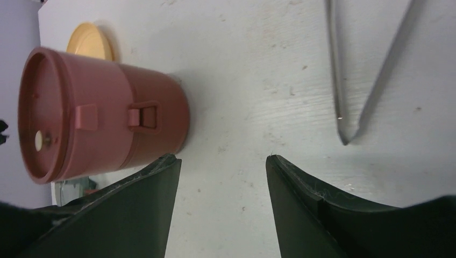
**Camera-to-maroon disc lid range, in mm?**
260

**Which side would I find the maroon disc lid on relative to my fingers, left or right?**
left

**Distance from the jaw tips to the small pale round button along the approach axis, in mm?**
70

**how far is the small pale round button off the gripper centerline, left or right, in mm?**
197 to the left

